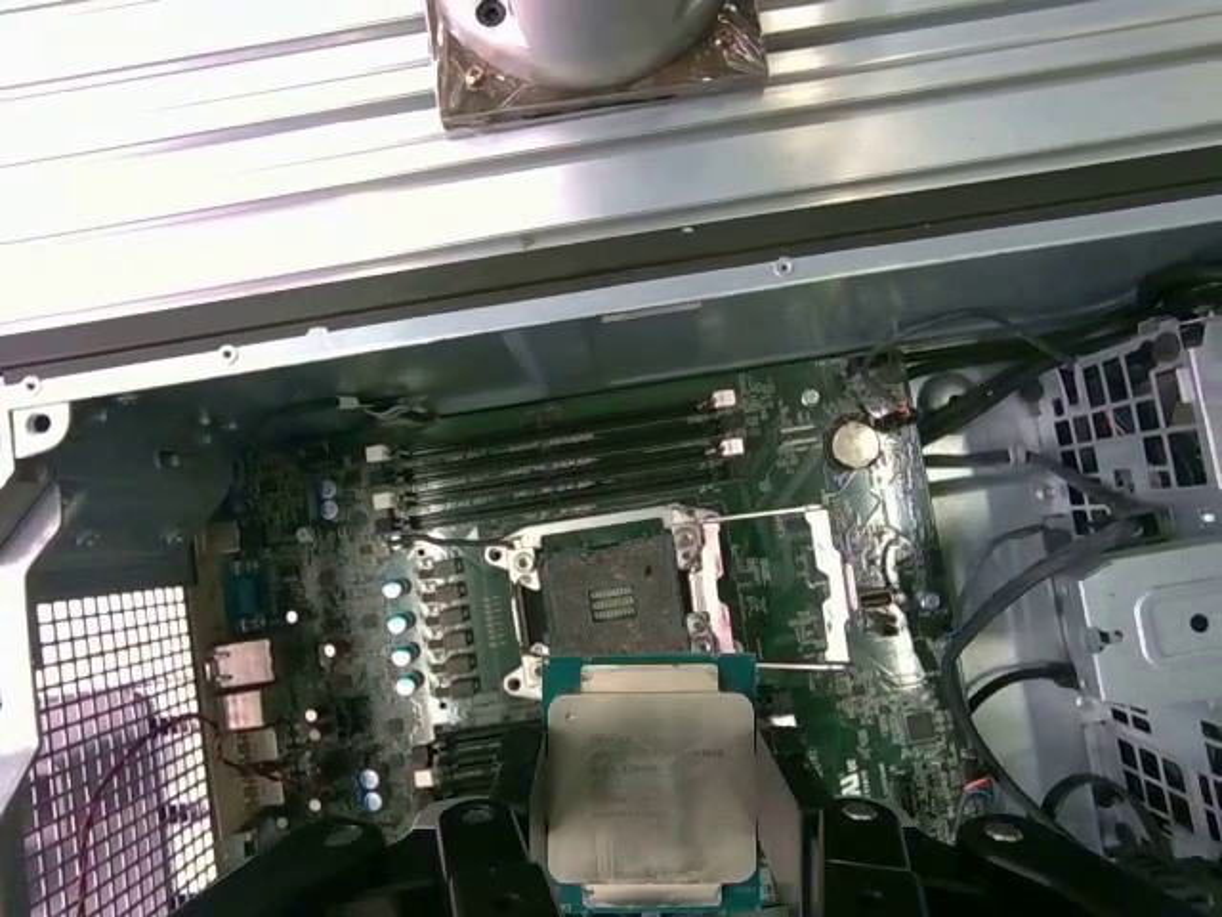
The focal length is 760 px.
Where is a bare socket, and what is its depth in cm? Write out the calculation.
Position in the image: (615, 597)
Edges: (513, 614), (716, 585)
Span in pixels = √((716 − 513)² + (614 − 585)²) = 205 px
Physical span ≈ 8.6 cm
Distance from the camera = focal length × physical span ÷ span in pixels = 760 × 8.6 ÷ 205 = 31.9 cm
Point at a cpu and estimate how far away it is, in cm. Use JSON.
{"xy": [650, 788], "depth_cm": 15.6}
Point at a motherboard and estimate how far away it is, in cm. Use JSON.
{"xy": [306, 554], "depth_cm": 33.0}
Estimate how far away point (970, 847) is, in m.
0.104
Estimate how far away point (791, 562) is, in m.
0.326
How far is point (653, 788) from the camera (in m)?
0.156
